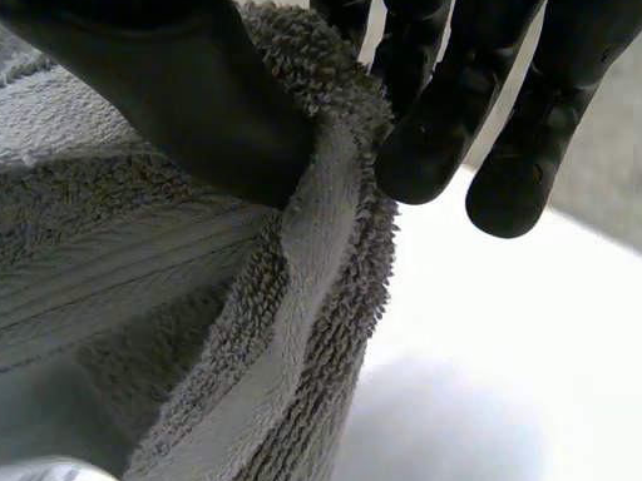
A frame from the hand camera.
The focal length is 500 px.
### How far away from the viewer does the spot at (430, 238) sit?
Looks like 18.5 inches.

### Give me the depth of the spot at (588, 169).
21.9 inches.

### I'm checking: the spot at (631, 178) further than 50 inches from the camera? Reply YES or NO.
NO.

### I'd like to know the distance between the spot at (631, 370) and the spot at (631, 178).
About 10.2 inches, straight-line.

### Give me the range from the camera to the spot at (532, 238).
I'd estimate 20.2 inches.

### Let me know the depth of the spot at (577, 267).
I'd estimate 18.9 inches.

### Can you tell how far the spot at (548, 268) is from the camera?
The depth is 18.4 inches.

